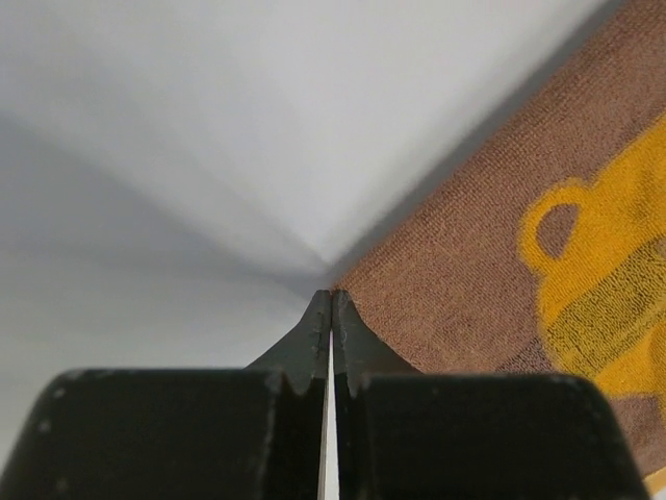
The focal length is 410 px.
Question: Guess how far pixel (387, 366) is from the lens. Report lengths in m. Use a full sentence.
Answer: Along the camera's viewing axis, pixel (387, 366) is 0.083 m out.

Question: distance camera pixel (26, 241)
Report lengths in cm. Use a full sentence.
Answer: Seen from the camera, pixel (26, 241) lies at a depth of 14.4 cm.

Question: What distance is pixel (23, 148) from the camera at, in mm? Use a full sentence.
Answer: Measured from the camera, pixel (23, 148) is 132 mm away.

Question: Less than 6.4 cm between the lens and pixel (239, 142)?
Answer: nope

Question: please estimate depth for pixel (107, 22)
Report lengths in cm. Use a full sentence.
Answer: The range from the camera to pixel (107, 22) is 12.1 cm.

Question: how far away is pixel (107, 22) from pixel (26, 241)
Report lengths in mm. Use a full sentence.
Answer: As the crow flies, pixel (26, 241) to pixel (107, 22) is 81 mm.

